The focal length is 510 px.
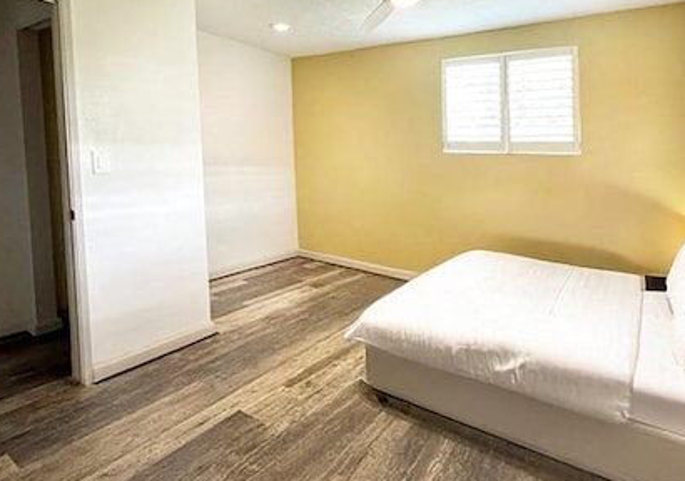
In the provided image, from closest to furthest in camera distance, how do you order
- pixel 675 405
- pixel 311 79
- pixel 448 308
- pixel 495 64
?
pixel 675 405 < pixel 448 308 < pixel 495 64 < pixel 311 79

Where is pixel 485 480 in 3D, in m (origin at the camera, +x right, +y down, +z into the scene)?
(0.58, 0.98, 1.95)

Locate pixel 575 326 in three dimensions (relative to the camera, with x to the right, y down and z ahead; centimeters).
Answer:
(113, 42, 232)

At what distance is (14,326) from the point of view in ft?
13.4

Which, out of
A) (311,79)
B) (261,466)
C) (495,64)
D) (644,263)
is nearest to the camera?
(261,466)

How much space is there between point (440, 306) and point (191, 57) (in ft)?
7.84

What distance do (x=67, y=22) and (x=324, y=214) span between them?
3554mm

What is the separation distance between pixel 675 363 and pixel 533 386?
0.59 metres

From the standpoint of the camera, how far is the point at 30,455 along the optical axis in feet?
7.79

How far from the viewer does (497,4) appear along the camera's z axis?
149 inches

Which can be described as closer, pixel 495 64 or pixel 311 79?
pixel 495 64

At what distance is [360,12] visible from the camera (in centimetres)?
419

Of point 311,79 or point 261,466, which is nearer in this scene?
point 261,466

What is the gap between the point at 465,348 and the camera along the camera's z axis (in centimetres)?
226

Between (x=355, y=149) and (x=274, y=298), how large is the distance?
6.44 feet

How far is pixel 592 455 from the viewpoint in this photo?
190cm

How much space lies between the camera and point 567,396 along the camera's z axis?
1.91 metres

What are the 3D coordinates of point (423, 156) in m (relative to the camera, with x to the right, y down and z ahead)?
(0.84, -0.84, 5.15)

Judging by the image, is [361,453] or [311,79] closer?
[361,453]

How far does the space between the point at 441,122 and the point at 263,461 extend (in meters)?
3.72

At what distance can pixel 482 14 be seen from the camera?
4033 mm

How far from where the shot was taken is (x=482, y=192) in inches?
187

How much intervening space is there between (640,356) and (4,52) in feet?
14.9
